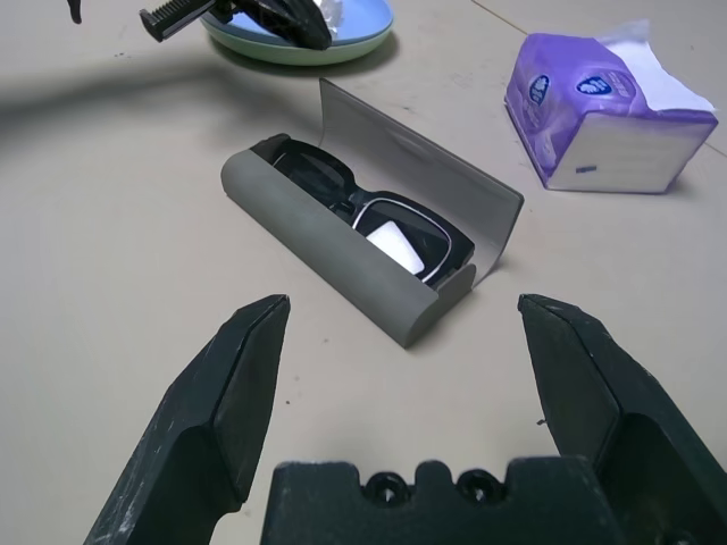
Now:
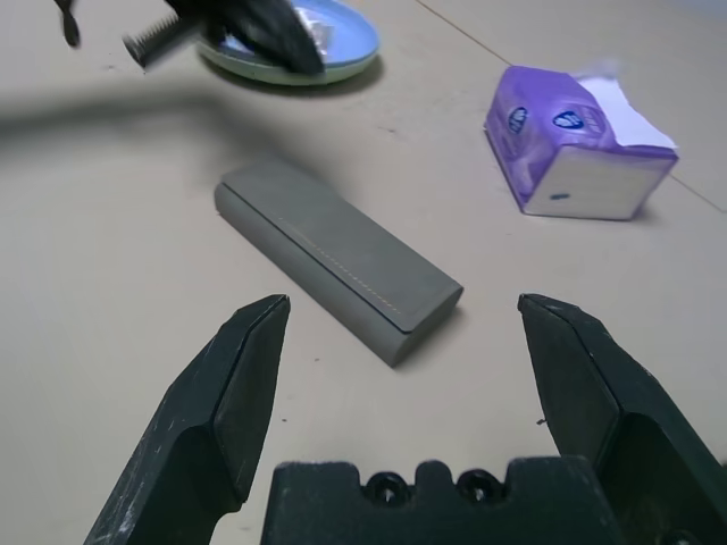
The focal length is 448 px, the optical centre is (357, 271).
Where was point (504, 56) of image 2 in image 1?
[526, 29]
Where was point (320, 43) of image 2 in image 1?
[331, 20]
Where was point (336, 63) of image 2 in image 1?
[348, 39]
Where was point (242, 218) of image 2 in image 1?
[249, 199]
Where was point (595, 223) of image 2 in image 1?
[625, 197]
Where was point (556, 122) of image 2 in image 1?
[580, 88]
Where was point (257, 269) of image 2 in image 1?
[264, 251]
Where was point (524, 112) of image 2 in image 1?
[546, 81]
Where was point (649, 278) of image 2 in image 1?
[685, 254]
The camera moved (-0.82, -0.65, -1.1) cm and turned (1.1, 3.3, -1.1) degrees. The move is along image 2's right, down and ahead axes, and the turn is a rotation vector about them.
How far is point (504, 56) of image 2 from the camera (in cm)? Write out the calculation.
Same point in image 1: (526, 29)
Lens distortion: small
With the camera's turn undone = (526, 29) rotated by (-1.1, -3.3, 1.1) degrees = (500, 48)
Parallax in y = 48 - 56 = -8 px, too small to triangulate
Estimated depth ≈ 54.6 cm
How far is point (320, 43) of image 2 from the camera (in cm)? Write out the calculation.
Same point in image 1: (331, 20)
Lens distortion: small
With the camera's turn undone = (331, 20) rotated by (-1.1, -3.3, 1.1) degrees = (310, 29)
Parallax in y = 29 - 43 = -14 px
Pixels from centre = 29 - 271 = -242 px
Depth = (focal length × move down - pixels from centre × move ahead) / parallax = (448 × (-0.65) - (-242) × (-1.1)) / (-14) = (-291.2 - 266.2) / (-14) = -557.4 / (-14) = 39.8 cm
